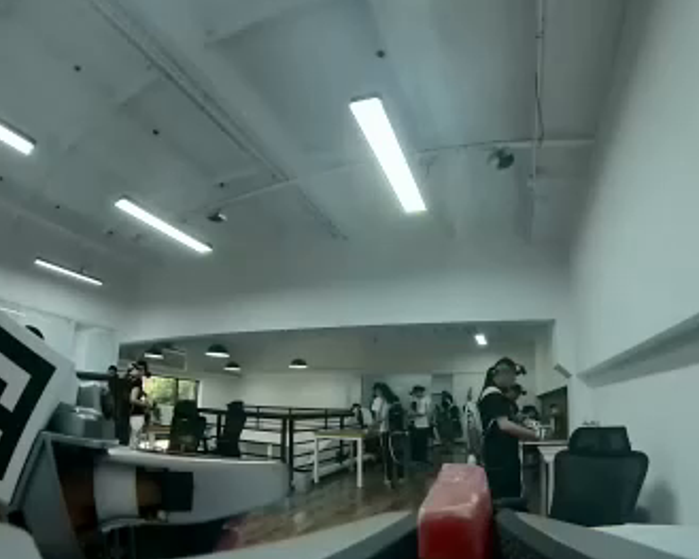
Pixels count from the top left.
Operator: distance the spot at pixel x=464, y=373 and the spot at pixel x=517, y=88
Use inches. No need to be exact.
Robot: About 151 in, straight-line.
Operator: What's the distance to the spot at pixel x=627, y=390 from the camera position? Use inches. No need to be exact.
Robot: It's 60 in away.
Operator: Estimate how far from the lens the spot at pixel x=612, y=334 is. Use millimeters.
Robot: Looks like 1563 mm.
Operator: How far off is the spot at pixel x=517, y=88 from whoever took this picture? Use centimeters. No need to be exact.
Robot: The camera is 192 cm from the spot at pixel x=517, y=88.
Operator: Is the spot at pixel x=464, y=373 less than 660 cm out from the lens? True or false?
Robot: True.
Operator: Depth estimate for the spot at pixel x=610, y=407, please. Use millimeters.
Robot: Around 1809 mm.
